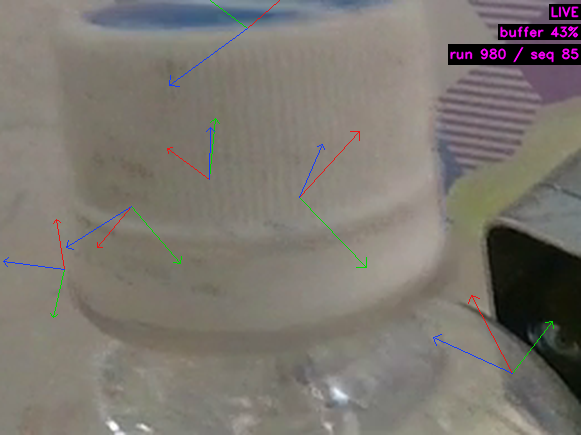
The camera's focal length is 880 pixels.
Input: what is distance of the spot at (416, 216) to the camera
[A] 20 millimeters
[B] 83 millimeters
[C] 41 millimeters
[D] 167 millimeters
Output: B
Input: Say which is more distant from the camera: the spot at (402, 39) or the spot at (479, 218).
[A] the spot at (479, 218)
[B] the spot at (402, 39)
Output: A
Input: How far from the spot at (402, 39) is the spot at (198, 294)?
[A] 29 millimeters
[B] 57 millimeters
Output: A
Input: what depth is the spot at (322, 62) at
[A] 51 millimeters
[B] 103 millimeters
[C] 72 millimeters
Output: C
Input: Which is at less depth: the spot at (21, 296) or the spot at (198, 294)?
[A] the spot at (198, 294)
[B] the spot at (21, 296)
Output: A
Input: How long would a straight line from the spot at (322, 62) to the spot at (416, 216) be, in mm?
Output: 19 millimeters
